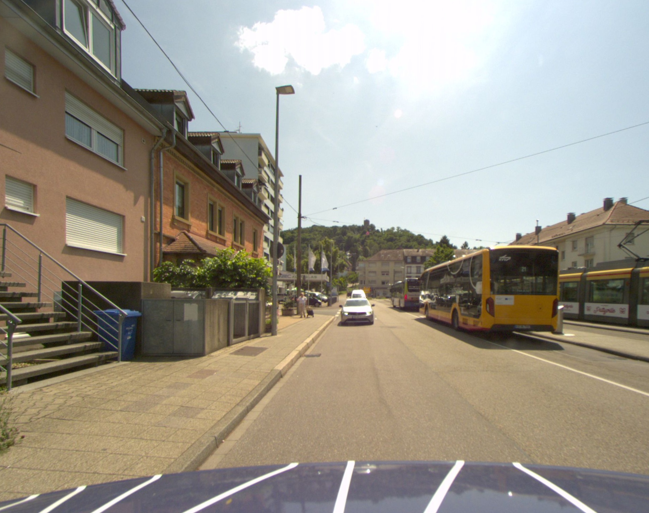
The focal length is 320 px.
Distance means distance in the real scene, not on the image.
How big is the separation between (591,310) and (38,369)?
2236 cm

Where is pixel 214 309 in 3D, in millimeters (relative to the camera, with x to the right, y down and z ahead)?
(-2598, 1313, 7900)

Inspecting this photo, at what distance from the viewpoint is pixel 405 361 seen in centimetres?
782

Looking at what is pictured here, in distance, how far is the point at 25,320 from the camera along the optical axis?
618 cm

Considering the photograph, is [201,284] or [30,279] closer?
[30,279]

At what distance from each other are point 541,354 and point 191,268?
12296 mm

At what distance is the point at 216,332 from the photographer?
25.9ft

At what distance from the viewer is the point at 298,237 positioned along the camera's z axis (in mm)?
23817

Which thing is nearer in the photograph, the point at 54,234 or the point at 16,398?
the point at 16,398

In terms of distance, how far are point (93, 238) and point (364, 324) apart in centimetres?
1291

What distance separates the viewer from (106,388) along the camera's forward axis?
5.06m

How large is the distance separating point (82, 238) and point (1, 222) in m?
2.13

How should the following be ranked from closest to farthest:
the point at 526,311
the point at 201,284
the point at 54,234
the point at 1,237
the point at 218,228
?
the point at 1,237, the point at 54,234, the point at 526,311, the point at 201,284, the point at 218,228

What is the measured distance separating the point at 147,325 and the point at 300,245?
55.7 ft

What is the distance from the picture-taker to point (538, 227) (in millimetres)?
58138

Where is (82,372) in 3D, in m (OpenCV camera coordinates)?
(-4.05, 1.99, 5.59)

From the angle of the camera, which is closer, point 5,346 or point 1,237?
point 5,346

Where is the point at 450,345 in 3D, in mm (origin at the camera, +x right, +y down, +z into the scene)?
(4244, 2980, 10168)

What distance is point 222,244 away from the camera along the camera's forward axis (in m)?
18.8

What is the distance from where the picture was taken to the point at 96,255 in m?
10.0

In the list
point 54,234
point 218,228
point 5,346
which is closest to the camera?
point 5,346

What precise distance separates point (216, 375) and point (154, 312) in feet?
7.25

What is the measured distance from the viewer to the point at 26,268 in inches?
317
